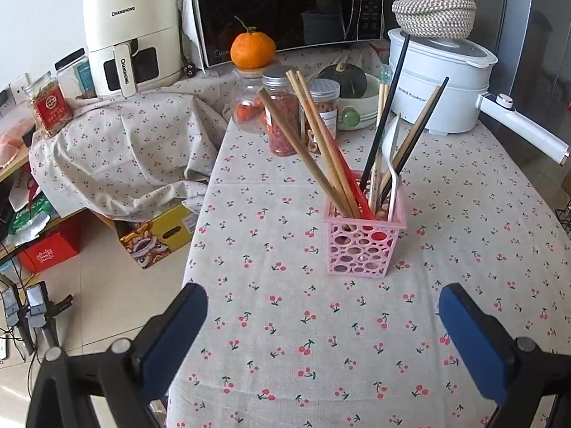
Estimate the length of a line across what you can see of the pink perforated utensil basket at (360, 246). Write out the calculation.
Real size ≈ 7.1 cm
Edges: (327, 237), (400, 231)
Size in pixels = sqrt((400 - 327)^2 + (237 - 231)^2) = 73 px
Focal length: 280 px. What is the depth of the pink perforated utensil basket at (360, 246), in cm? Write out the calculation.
Distance from the camera = focal length * real size / size in pixels = 280 * 7.1 / 73 = 27.2 cm
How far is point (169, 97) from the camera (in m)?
0.506
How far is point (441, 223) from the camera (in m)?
0.372
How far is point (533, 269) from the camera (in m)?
0.305
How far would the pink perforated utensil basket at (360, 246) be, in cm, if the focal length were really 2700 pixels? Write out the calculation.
Distance from the camera = focal length * real size / size in pixels = 2700 * 7.1 / 73 = 262.6 cm
